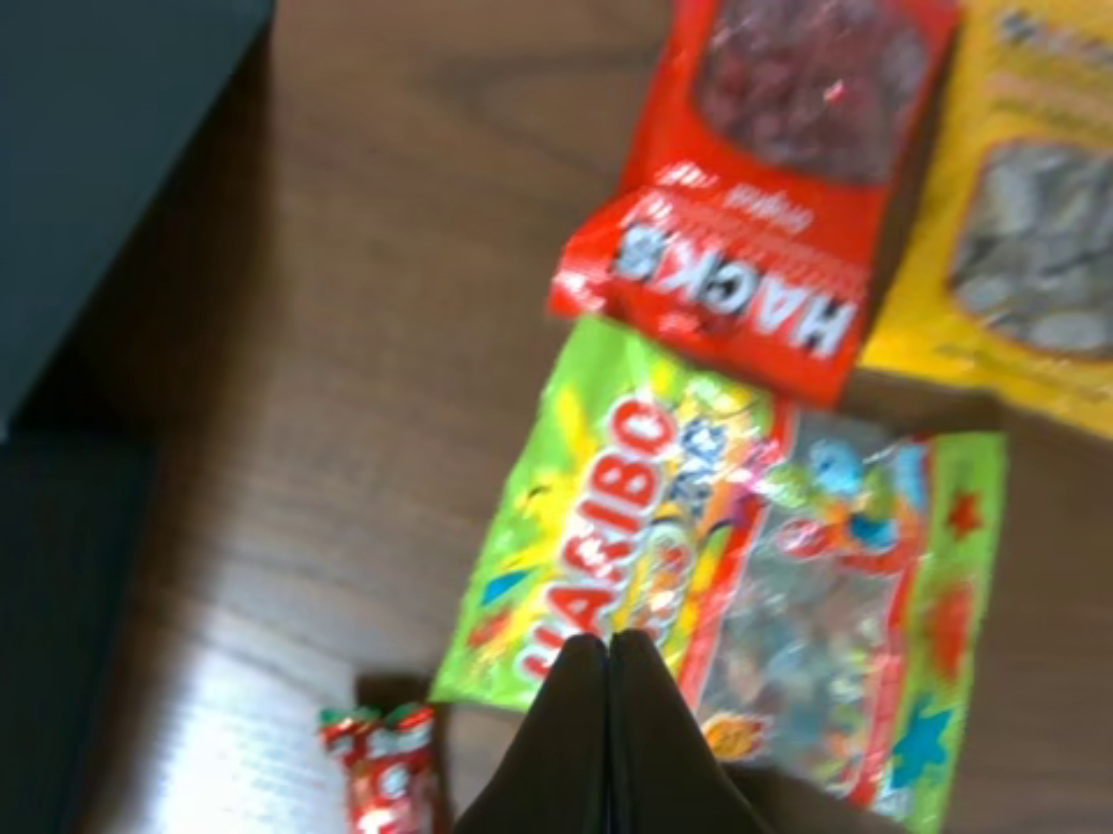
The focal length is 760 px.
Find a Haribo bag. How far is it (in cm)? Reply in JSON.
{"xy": [724, 520], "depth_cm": 26.2}
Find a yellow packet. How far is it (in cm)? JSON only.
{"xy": [1100, 84], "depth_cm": 27.3}
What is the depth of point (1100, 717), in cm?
29.1
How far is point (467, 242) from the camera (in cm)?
28.6
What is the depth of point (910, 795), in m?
0.27
